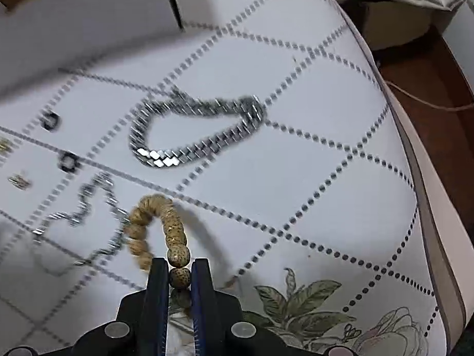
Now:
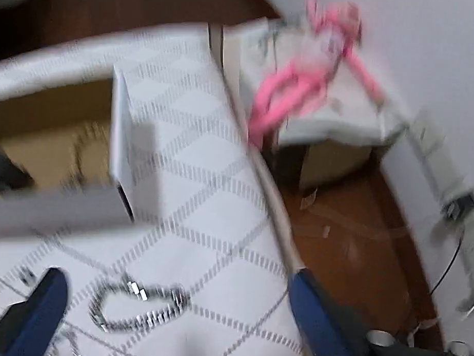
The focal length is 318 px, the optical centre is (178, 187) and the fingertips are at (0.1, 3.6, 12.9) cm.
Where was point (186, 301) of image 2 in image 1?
[261, 115]
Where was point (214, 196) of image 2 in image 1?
out of view
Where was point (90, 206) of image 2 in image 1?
[125, 14]
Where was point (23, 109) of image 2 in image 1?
out of view
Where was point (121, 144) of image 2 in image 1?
out of view
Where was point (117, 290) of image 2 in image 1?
[166, 111]
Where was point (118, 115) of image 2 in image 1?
out of view
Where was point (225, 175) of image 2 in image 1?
out of view
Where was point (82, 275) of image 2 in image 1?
[119, 102]
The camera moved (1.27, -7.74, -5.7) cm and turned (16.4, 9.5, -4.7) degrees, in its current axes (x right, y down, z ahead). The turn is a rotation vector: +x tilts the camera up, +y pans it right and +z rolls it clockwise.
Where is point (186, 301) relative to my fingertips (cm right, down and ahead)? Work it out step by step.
Match in image 1: (261, 115)
Lens distortion: too large to triangulate
Estimated depth ≈ 24.3 cm
Right of the camera ≈ 0.6 cm
Down from the camera ≈ 9.1 cm
Offset = (right, down, depth) − fingertips = (0.6, 9.1, 24.3) − (0.1, 3.6, 12.9) = (0.5, 5.5, 11.4) cm
If I closed now, would that point be between the fingertips? no
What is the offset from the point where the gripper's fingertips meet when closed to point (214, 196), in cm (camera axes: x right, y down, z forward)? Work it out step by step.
Match in image 1: out of view, so can't triangulate
Estimated depth ≈ 28.6 cm
Right of the camera = (x − centre x) × depth / focal length = (214 − 178) × 28.6 / 318 = 3.2 cm
Down from the camera = (y − centre y) × depth / focal length = (196 − 187) × 28.6 / 318 = 0.8 cm
Offset = (right, down, depth) − fingertips = (3.2, 0.8, 28.6) − (0.1, 3.6, 12.9) = (3.1, -2.8, 15.7) cm
If I closed now, would that point be between the fingertips? no
